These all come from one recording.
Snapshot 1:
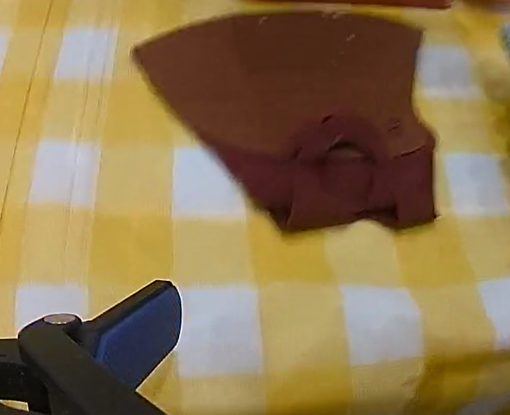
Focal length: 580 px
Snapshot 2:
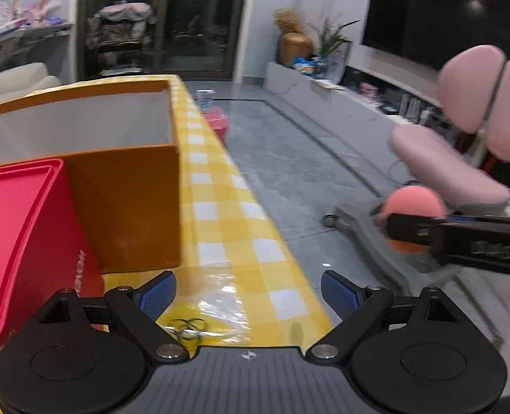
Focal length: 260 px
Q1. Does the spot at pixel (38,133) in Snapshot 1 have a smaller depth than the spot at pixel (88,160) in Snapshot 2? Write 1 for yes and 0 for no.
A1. 0

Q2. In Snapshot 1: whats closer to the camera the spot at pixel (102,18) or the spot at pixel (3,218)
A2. spot at pixel (3,218)

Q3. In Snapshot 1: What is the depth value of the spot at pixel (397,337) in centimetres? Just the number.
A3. 19.2

